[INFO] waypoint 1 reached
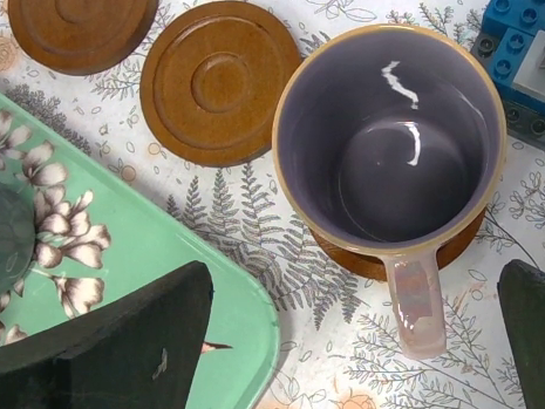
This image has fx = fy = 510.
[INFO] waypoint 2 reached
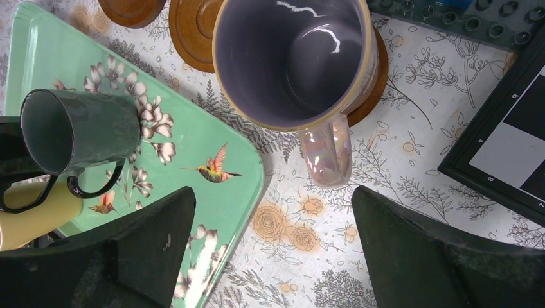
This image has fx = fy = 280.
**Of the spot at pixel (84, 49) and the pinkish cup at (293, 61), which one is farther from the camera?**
Between the pinkish cup at (293, 61) and the spot at pixel (84, 49), the greater distance from the camera belongs to the spot at pixel (84, 49).

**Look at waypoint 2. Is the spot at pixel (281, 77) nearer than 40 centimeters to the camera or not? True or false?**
True.

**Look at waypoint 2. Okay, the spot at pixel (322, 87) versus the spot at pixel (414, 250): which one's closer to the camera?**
The nearer to the camera, of the spot at pixel (322, 87) and the spot at pixel (414, 250), is the spot at pixel (414, 250).

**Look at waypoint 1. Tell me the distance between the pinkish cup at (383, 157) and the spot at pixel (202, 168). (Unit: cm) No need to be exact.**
The 3D distance between the pinkish cup at (383, 157) and the spot at pixel (202, 168) comes to 12 centimeters.

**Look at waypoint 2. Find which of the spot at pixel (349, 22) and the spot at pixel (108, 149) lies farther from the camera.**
In terms of distance to the camera, between the spot at pixel (349, 22) and the spot at pixel (108, 149) the larger belongs to the spot at pixel (108, 149).

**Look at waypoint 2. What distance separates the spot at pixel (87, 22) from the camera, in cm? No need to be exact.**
The photo places the spot at pixel (87, 22) at a depth of 37 centimeters.

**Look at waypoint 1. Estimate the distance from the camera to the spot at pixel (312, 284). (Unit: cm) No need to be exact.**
The spot at pixel (312, 284) appears at a camera distance of 31 centimeters.

